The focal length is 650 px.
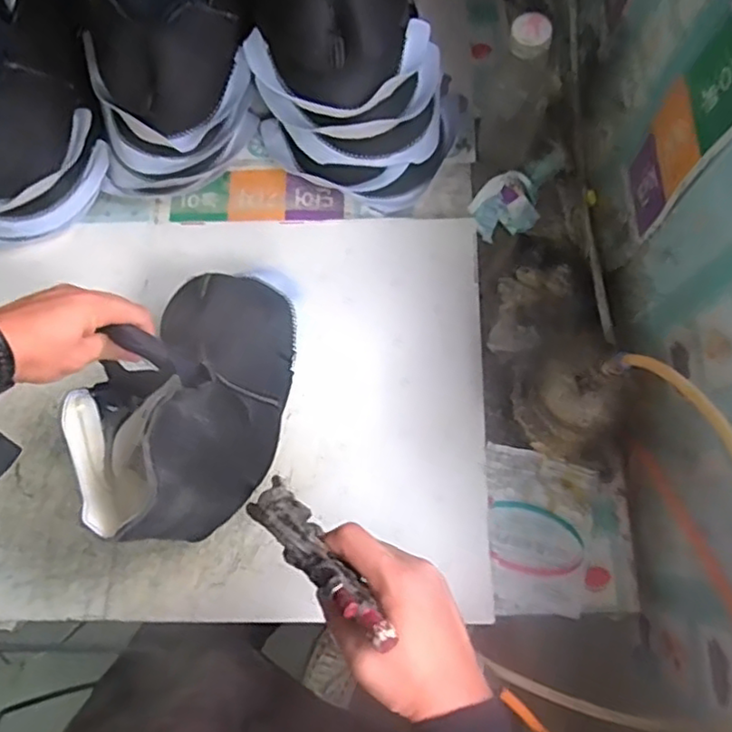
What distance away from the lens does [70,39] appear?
79.6cm

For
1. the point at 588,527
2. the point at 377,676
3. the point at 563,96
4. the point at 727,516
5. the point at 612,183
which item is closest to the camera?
the point at 377,676

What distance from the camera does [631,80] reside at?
2.349ft

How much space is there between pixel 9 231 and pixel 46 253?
4.7 centimetres

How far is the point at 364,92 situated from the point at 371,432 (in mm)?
366

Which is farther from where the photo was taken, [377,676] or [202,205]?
[202,205]

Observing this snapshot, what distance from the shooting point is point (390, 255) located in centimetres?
77.3

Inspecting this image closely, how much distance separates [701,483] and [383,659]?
1.150 ft

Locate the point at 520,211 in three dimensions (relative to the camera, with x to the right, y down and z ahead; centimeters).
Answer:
(18.2, -18.2, 76.2)

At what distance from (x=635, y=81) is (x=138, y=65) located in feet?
1.792

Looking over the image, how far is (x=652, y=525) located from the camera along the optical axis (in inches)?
27.51

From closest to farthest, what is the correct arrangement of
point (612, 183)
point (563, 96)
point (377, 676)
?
point (377, 676), point (612, 183), point (563, 96)

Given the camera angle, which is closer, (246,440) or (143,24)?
(246,440)

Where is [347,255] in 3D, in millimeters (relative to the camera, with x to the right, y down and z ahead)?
(-22, -134, 781)

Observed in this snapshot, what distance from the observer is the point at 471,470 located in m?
0.711

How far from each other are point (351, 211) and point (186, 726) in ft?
1.914

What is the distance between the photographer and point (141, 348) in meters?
0.540

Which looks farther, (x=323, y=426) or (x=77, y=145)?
(x=77, y=145)

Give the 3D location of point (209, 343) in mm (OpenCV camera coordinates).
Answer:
(-149, -21, 618)

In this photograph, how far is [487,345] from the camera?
749mm

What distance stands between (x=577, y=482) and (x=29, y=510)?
23.47 inches

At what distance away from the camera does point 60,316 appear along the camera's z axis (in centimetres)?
50.0

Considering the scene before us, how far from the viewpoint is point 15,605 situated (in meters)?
0.687
